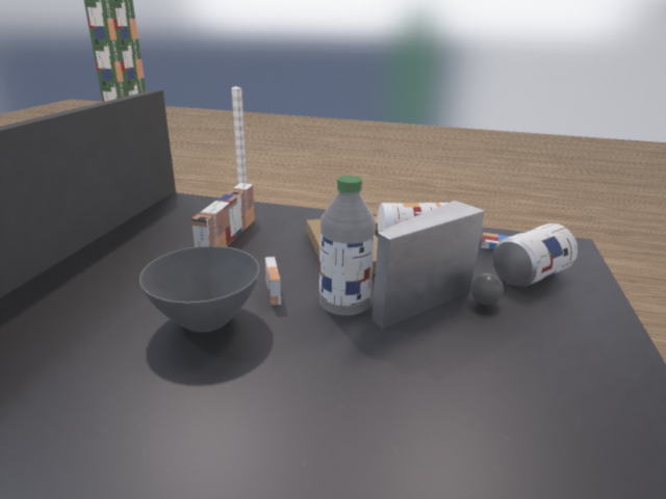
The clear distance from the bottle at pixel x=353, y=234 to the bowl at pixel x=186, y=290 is 7.9 cm.
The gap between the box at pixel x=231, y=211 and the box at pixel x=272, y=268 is 10.9 cm.
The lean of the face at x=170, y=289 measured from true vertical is 34 deg.
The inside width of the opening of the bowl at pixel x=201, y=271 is 13.7 cm.
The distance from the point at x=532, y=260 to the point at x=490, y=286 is 8.0 cm.
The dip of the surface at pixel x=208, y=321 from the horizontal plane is 56 deg.
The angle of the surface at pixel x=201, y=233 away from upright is 0 deg.
